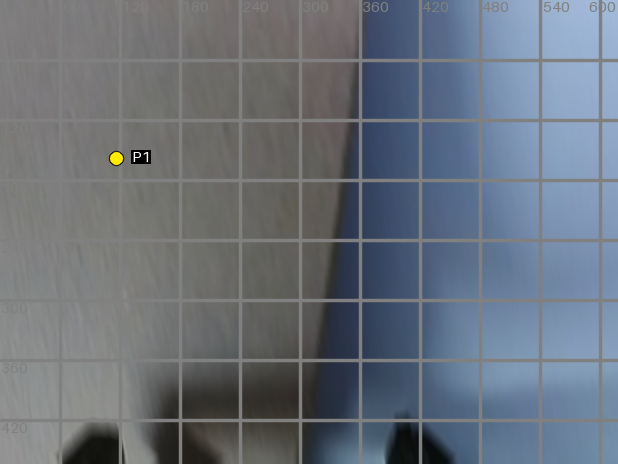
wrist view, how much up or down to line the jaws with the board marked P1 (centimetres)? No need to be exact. Up by 4 cm.
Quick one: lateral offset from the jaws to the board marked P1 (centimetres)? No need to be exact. Left by 3 cm.
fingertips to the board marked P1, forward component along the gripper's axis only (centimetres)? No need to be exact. Approximately 5 cm.
